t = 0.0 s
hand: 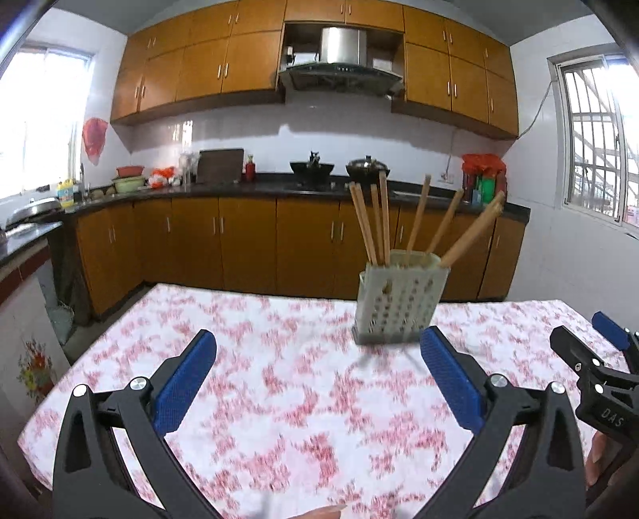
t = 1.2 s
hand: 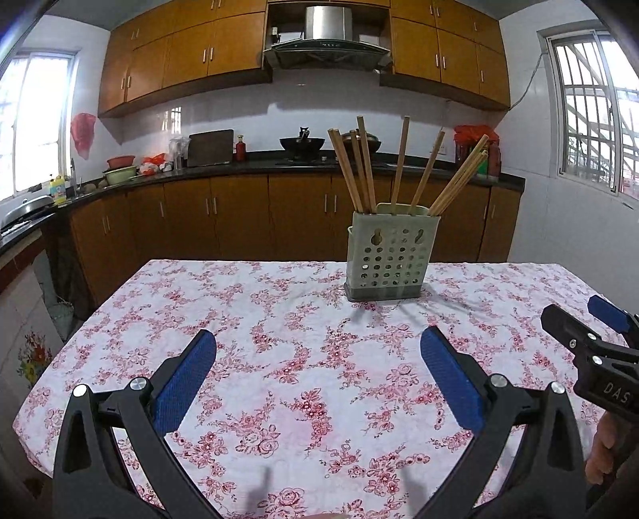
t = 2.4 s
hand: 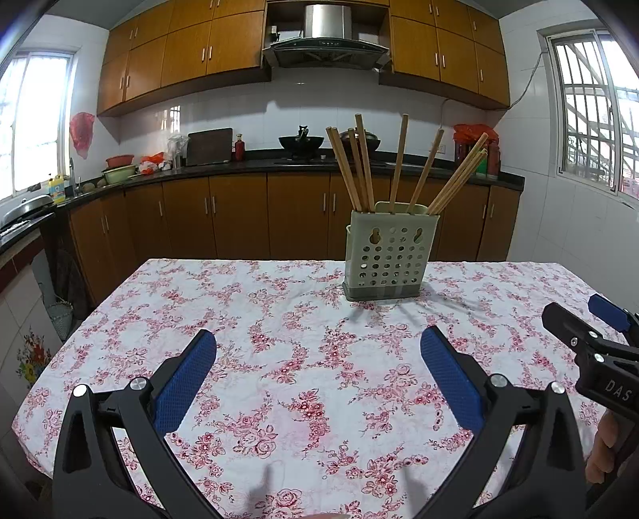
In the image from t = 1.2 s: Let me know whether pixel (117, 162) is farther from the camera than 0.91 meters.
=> Yes.
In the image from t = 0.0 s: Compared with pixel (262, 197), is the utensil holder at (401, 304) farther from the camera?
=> No.
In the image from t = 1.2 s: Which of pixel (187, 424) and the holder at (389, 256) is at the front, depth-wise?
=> Looks like pixel (187, 424).
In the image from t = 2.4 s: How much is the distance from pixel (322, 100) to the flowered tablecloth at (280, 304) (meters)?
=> They're about 1.89 meters apart.
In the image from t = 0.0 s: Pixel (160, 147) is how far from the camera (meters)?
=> About 1.83 meters from the camera.
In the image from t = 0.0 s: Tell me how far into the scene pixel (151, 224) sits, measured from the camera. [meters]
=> Somewhere near 1.49 meters.
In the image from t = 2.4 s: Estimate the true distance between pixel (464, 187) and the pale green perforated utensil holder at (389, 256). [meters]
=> Approximately 1.50 meters.
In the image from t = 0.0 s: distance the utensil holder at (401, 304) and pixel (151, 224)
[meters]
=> 1.80 meters or so.
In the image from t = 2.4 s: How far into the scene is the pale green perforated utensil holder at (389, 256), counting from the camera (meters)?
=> It's roughly 0.36 meters from the lens.
